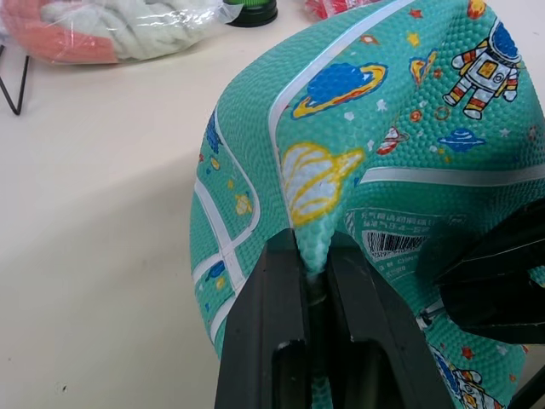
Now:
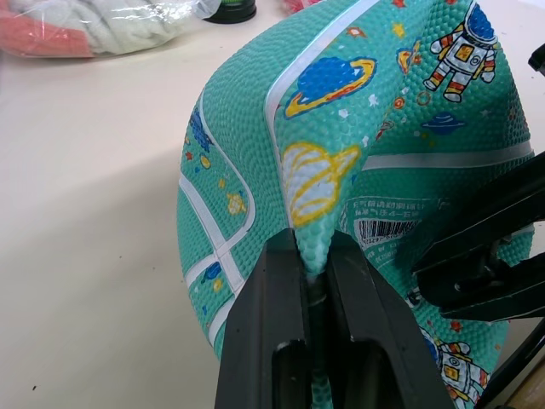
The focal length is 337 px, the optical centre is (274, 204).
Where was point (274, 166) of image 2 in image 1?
moved
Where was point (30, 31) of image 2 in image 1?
[60, 40]
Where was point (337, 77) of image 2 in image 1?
moved
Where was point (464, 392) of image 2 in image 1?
out of view
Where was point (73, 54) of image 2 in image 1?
[100, 61]
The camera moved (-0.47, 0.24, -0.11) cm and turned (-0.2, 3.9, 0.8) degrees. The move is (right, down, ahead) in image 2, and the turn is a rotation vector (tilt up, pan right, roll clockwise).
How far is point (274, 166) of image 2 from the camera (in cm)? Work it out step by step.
In image 1: it moved, so can't triangulate
Depth ≈ 9.5 cm
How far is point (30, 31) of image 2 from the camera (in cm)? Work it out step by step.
In image 1: (60, 40)
Lens distortion: small
Without the rotation = (60, 40) rotated by (0.2, -3.9, -0.8) degrees = (23, 34)
Disparity in x = 23 − 30 = -7 px, too small to triangulate
Depth ≈ 31.8 cm
